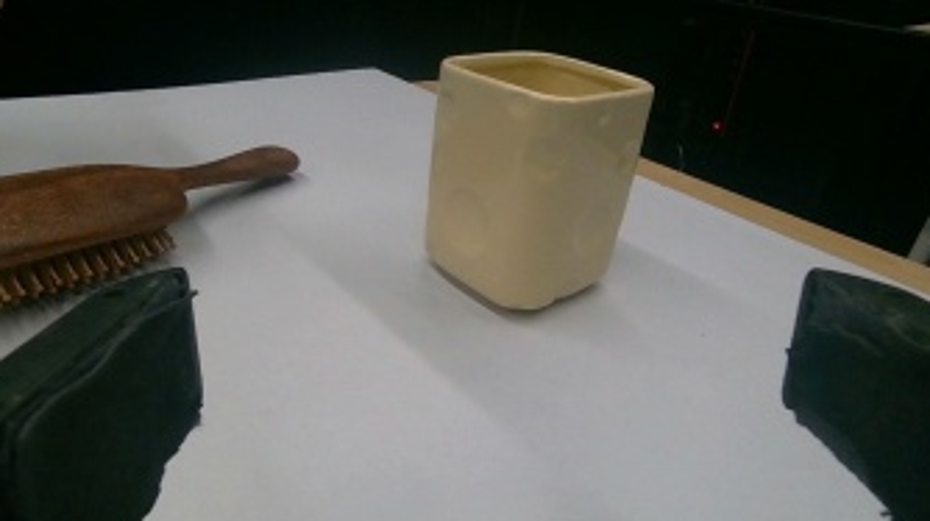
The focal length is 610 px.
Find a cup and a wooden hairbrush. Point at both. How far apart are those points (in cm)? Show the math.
Cup: pixel (541, 115), depth ≈ 24.5 cm
Wooden hairbrush: pixel (32, 235), depth ≈ 25.8 cm
Offset in the image plane ≈ 22.1 cm
Depth offset = 25.8 - 24.5 = 1.3 cm
Straight-line distance = √(offset in the image plane² + depth offset²) = √(22.1² + 1.3²) = 22.1 cm
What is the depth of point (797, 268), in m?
0.373
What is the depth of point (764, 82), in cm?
166.5
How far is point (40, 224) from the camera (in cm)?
26.1
